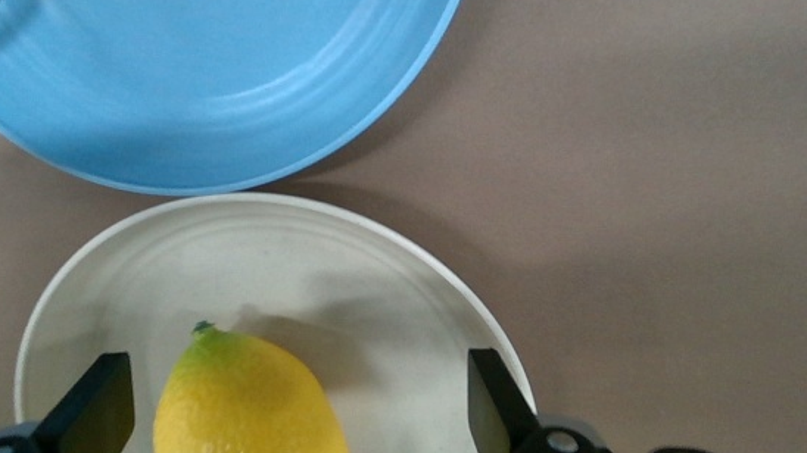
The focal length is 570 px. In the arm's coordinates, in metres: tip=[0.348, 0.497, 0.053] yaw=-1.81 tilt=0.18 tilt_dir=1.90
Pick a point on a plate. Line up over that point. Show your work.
Plate: at (373, 272)
Going straight down, the gripper lands at: (324, 296)
Gap right in the picture ≈ 0.017 m
Gap up in the picture ≈ 0.009 m
Picture right, in the arm's axes = (cos(yaw), sin(yaw)) = (cos(-1.81), sin(-1.81)) = (-0.237, -0.972)
Picture up, in the arm's axes = (-sin(yaw), cos(yaw)) = (0.972, -0.237)
Move = gap right · picture right + gap up · picture up = 0.017 · (-0.237, -0.972) + 0.009 · (0.972, -0.237) = (0.005, -0.019) m
New position = tip + move = (0.348, 0.497) + (0.005, -0.019) = (0.353, 0.478) m
Length of the move = √(0.005² + (-0.019)²) = 0.01965 m
Lined up before the move (within 0.02 m)? 0.01965 < 0.02, so yes
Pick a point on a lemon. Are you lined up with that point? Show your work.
Lemon: at (255, 421)
Going straight down, the gripper lands at: (324, 296)
Gap right in the picture ≈ -0.014 m
Gap up in the picture ≈ -0.022 m
Picture right, in the arm's axes = (cos(yaw), sin(yaw)) = (cos(-1.81), sin(-1.81)) = (-0.237, -0.972)
Picture up, in the arm's axes = (-sin(yaw), cos(yaw)) = (0.972, -0.237)
Move = gap right · picture right + gap up · picture up = -0.014 · (-0.237, -0.972) + (-0.022) · (0.972, -0.237) = (-0.018, 0.019) m
New position = tip + move = (0.348, 0.497) + (-0.018, 0.019) = (0.330, 0.516) m
Length of the move = √((-0.018)² + 0.019²) = 0.026 m
Lined up (within 0.02 m)? 0.026 ≥ 0.02, so no
